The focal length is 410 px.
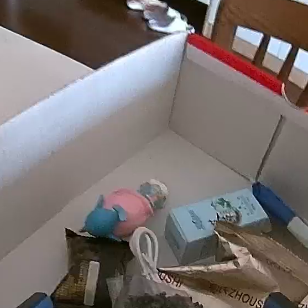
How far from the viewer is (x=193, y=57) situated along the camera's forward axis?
0.338m

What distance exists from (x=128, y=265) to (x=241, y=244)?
0.077 m

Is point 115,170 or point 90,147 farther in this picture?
point 115,170

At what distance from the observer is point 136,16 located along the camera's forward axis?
2.184 meters

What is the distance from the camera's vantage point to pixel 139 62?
30.5cm

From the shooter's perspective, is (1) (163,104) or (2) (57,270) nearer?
(2) (57,270)

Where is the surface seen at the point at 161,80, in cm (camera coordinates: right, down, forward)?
(0.6, -6.1, 34.0)

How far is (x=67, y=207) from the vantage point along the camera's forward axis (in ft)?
1.022

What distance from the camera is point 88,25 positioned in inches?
81.23

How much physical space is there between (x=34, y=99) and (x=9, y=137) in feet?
0.618

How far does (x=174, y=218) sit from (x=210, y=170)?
91 mm

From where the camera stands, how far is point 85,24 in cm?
207.0

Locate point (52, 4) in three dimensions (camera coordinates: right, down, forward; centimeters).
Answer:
(-57.0, -86.1, 220.7)

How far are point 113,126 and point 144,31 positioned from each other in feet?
6.128

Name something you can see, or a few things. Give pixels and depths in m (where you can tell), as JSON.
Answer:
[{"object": "white cable", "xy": [146, 247]}, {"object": "light blue carton", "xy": [213, 219], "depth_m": 0.289}, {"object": "white cardboard box", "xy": [30, 142], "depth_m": 0.252}, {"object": "black packet", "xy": [88, 275], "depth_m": 0.249}, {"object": "brown foil pouch", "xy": [240, 269], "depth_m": 0.255}]

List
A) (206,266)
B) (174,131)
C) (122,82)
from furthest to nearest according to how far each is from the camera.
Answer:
(174,131) → (122,82) → (206,266)

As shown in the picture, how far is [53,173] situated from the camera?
0.928ft

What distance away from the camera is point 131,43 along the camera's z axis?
6.470ft
